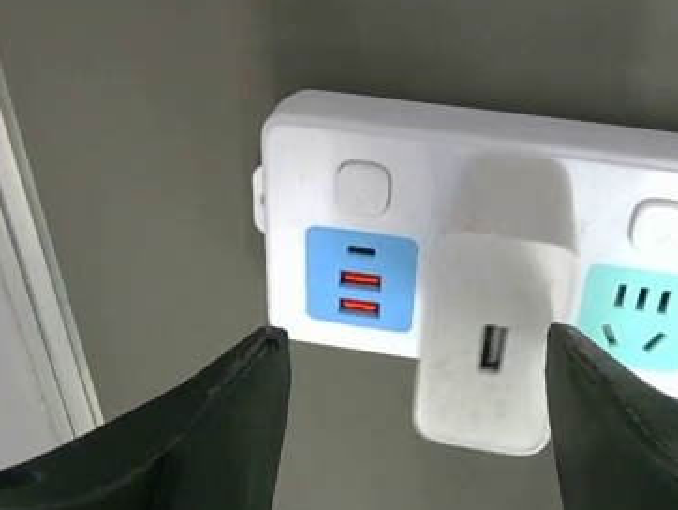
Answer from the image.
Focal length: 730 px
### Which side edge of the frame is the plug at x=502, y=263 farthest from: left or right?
left

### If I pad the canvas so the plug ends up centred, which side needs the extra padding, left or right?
right

